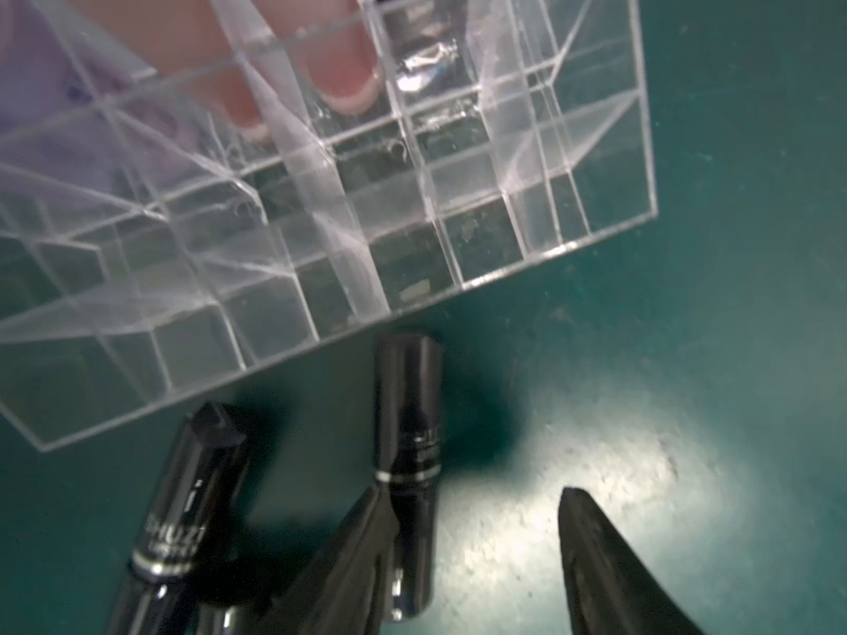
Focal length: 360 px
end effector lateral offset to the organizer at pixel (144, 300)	10.1 centimeters to the left
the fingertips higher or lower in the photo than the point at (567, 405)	Lower
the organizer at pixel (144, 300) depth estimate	10.8 centimeters
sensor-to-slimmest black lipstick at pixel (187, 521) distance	9.5 centimeters
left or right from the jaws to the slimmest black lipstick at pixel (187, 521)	Left
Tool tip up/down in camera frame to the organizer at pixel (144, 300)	Up
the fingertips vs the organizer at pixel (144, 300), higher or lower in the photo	Lower
